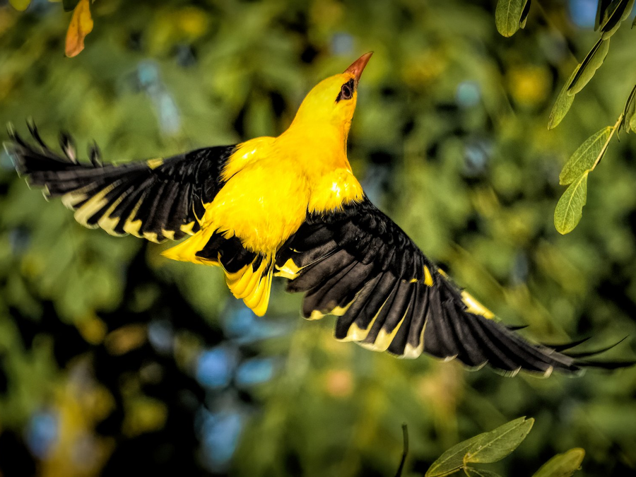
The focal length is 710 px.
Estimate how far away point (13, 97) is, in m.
0.532
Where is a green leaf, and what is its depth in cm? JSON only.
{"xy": [482, 447], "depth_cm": 38.5}
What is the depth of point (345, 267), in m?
0.457
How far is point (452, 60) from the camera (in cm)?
53.3
